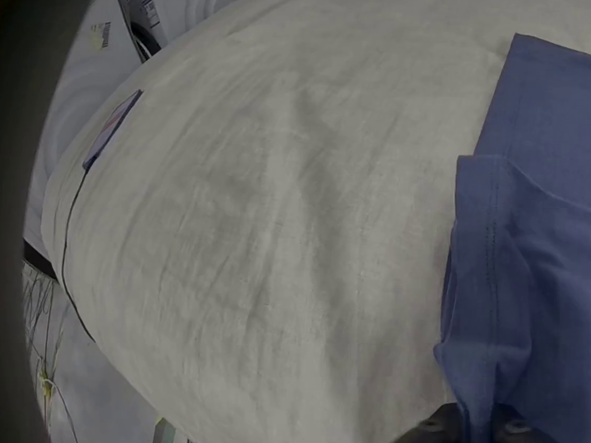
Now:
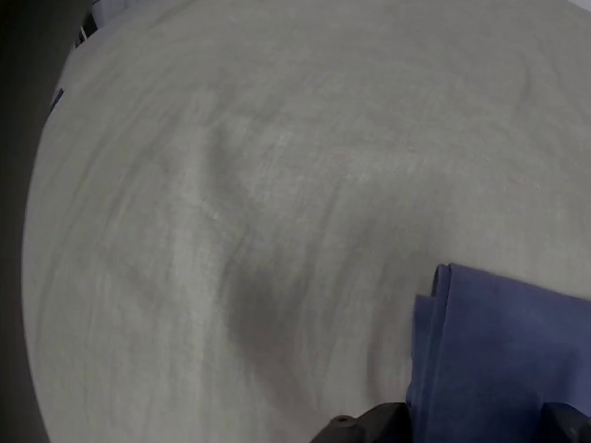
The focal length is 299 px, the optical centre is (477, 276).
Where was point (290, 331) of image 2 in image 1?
[352, 200]
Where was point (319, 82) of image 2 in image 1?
[380, 61]
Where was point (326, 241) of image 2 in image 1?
[386, 148]
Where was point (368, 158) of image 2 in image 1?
[419, 102]
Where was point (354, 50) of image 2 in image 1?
[406, 39]
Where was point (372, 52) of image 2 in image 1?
[421, 39]
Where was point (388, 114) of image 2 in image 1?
[435, 76]
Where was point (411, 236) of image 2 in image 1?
[451, 145]
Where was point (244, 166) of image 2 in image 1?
[326, 111]
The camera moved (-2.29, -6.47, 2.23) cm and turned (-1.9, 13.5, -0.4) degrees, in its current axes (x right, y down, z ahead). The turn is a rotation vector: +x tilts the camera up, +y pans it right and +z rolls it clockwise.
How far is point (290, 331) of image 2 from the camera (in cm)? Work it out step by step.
Same point in image 1: (352, 200)
Lens distortion: too large to triangulate
Estimated depth ≈ 9.9 cm
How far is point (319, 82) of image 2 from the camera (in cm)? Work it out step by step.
Same point in image 1: (380, 61)
Lens distortion: too large to triangulate
Estimated depth ≈ 15.0 cm
